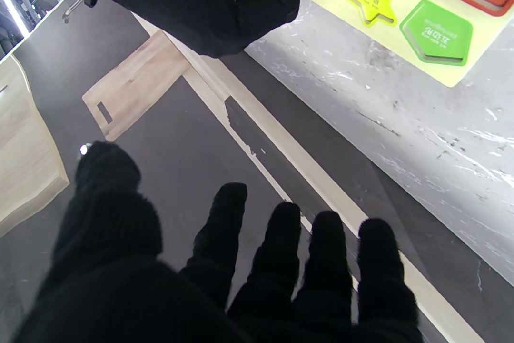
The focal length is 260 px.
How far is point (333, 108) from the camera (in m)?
0.43
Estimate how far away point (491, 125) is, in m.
0.19
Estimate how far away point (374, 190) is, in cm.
46.3
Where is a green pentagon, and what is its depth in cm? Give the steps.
Location: (437, 33)
Endpoints: (404, 20), (468, 53)
Size in the image = √((468 - 404)² + (53 - 20)²) = 72 px
True size ≈ 4.6 cm
Distance = focal length × true size / size in the image = 260 × 4.6 / 72 = 16.6 cm
